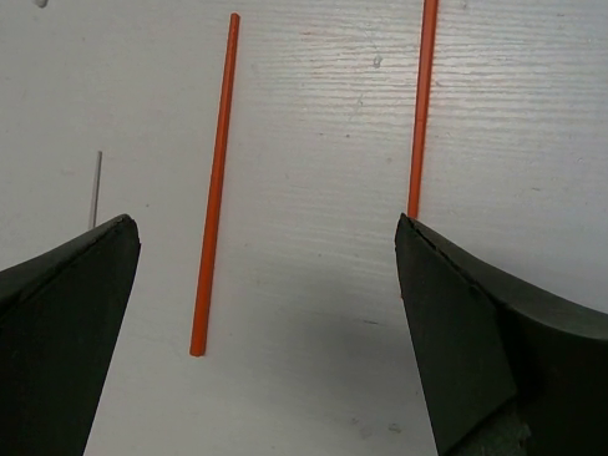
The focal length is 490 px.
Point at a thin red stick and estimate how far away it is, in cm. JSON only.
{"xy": [224, 116], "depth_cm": 26.5}
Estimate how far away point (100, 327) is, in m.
0.119
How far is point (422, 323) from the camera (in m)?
0.121
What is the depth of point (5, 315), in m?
0.079
